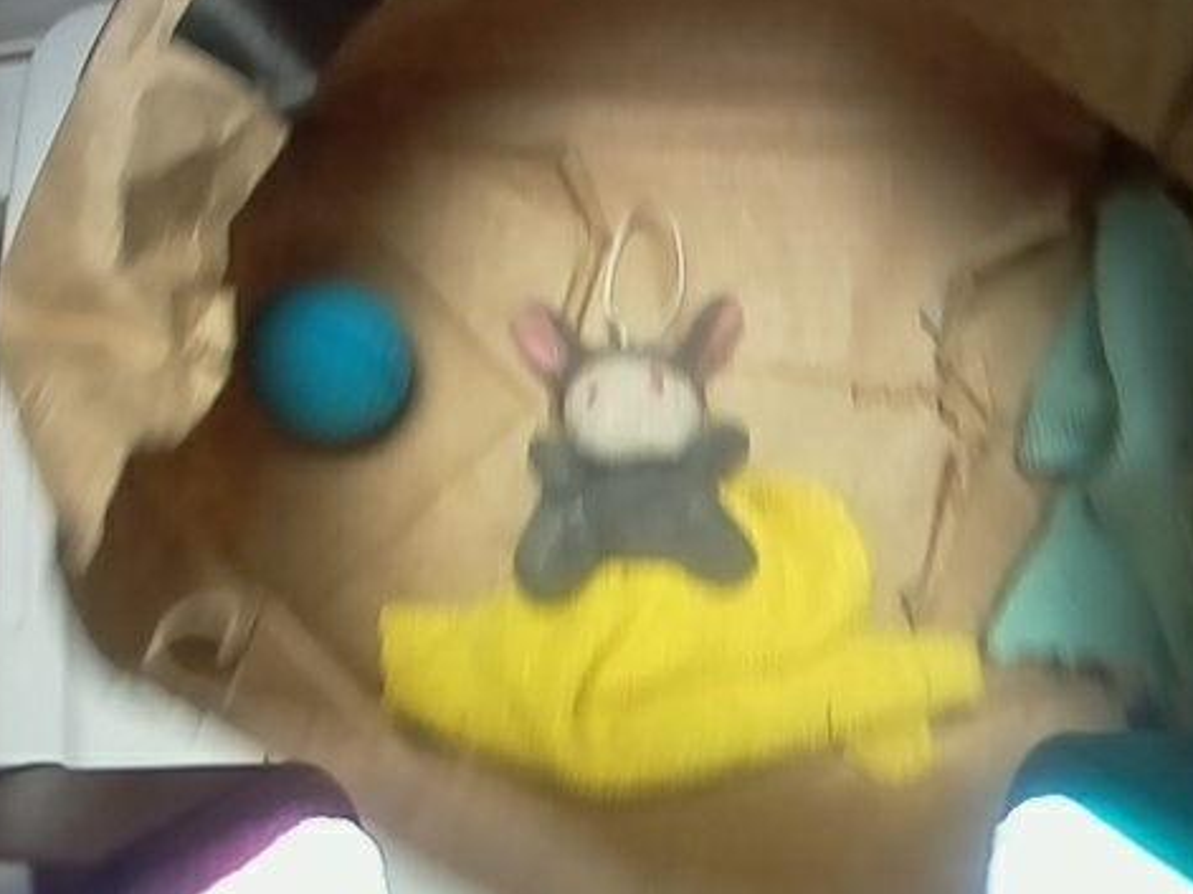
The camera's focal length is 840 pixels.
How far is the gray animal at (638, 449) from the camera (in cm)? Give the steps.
Actual size ≈ 5.3 cm
Edge pixels: (530, 453), (748, 445)
Apparent size = √((748 - 530)² + (453 - 445)²) = 218 px
Depth = focal length × actual size / apparent size = 840 × 5.3 / 218 = 20.4 cm
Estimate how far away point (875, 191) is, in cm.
23.1
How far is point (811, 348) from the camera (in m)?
0.232
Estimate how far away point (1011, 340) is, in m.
0.228
